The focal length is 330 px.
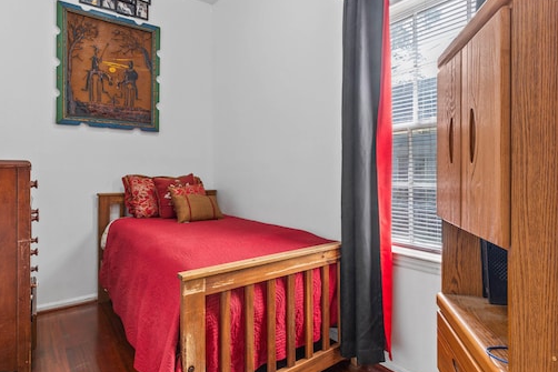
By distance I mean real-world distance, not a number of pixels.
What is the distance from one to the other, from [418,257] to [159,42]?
2841mm

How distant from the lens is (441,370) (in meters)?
1.02

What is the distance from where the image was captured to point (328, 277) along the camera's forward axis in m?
1.76

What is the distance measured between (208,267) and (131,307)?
677 mm

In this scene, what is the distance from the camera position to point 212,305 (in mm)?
1338

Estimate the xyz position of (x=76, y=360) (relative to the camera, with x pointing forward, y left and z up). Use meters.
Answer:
(1.89, 1.15, -0.99)

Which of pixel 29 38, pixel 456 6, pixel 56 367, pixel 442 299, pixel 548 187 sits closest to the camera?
pixel 548 187

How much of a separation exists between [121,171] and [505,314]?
2878 mm

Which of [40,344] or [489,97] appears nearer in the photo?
[489,97]

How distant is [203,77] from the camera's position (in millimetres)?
3315

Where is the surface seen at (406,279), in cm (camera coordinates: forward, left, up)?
(170, -65, -48)

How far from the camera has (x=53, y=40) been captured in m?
2.57

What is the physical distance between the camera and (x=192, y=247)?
5.56 feet

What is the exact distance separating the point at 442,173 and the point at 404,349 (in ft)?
3.72

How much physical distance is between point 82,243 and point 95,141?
860 mm

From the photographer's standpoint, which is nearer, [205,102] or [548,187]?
[548,187]

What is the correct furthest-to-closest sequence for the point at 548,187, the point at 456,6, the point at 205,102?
the point at 205,102 → the point at 456,6 → the point at 548,187

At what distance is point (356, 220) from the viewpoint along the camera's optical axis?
1696 millimetres

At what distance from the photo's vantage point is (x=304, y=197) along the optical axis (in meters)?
2.26

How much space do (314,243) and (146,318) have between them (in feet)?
3.01

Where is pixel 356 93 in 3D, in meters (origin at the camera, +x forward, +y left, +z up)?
(1.70, -0.40, 0.48)

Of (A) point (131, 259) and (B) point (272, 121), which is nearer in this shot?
(A) point (131, 259)

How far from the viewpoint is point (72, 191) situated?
2.69 meters
